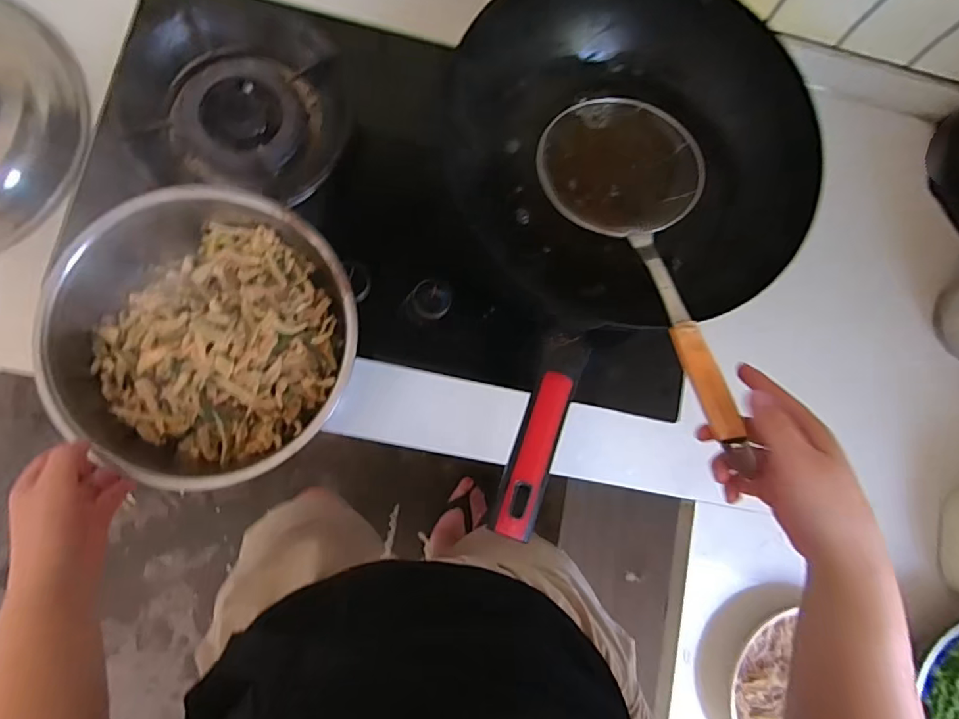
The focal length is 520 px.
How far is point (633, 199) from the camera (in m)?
0.448
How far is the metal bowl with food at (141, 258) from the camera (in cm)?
53.7
